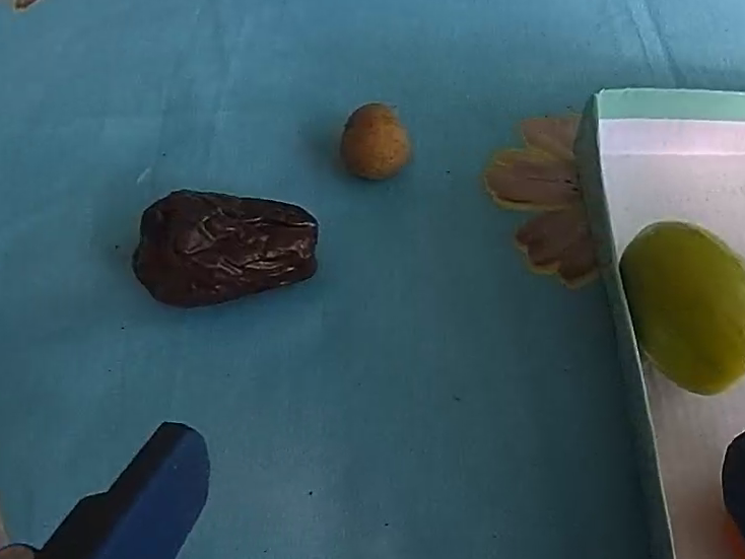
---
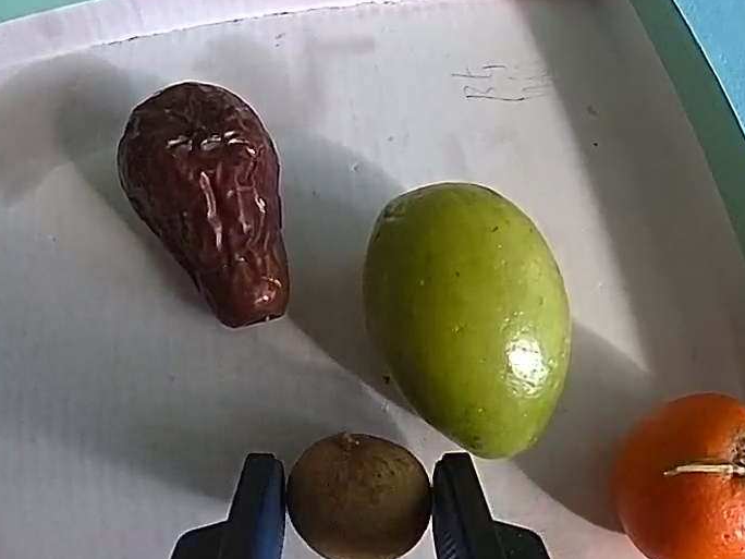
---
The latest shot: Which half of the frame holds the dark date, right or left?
left

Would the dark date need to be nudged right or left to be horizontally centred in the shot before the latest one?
right

